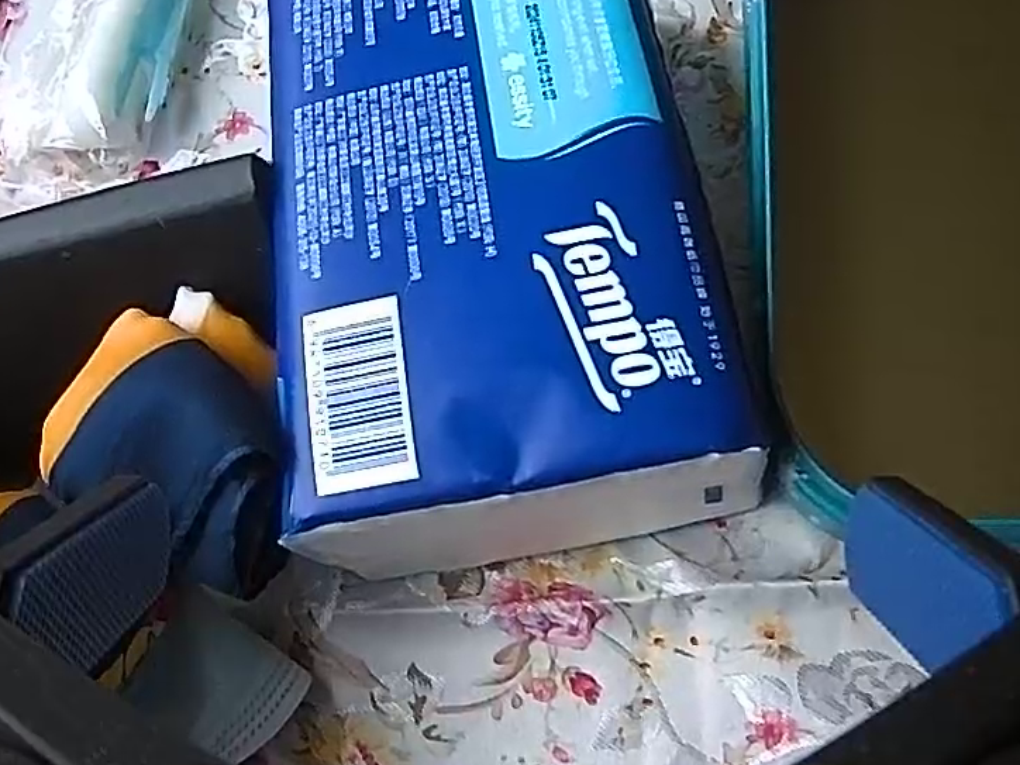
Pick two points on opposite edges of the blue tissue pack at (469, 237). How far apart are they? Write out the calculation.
Physical span: about 9.0 cm
Endpoints: (278, 278), (700, 189)
Span in the image = sqrt((700 - 278)^2 + (278 - 189)^2) = 431 px
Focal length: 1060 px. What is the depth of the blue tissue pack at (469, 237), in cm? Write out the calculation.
Depth = focal length * physical span / span in the image = 1060 * 9.0 / 431 = 22.1 cm
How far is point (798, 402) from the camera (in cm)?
24.7
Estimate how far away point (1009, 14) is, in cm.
29.5
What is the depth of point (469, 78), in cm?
23.4
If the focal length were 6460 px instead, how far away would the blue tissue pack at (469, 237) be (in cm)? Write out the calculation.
Depth = focal length * physical span / span in the image = 6460 * 9.0 / 431 = 134.9 cm
